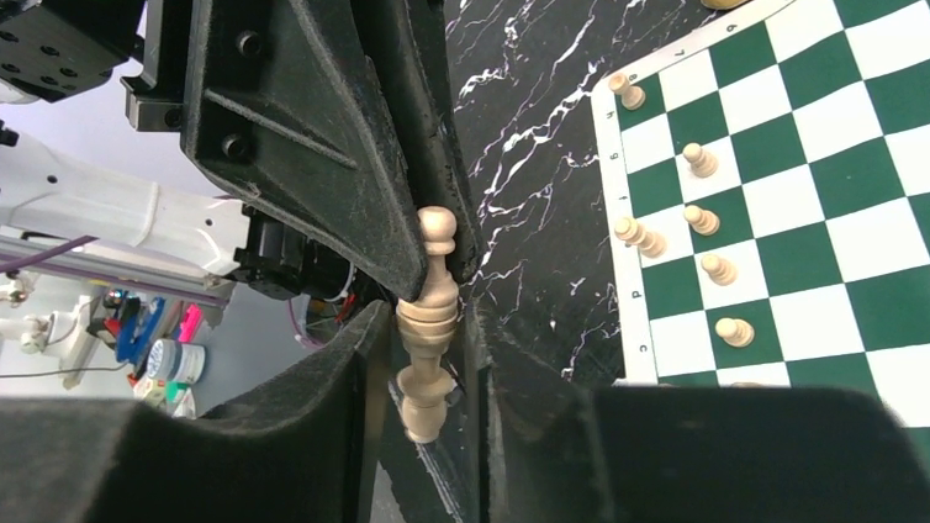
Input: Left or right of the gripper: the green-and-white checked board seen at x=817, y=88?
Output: right
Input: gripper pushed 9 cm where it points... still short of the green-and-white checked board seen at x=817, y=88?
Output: Yes.
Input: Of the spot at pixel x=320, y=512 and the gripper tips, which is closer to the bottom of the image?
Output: The spot at pixel x=320, y=512.
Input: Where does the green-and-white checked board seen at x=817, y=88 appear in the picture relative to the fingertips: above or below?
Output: Above.
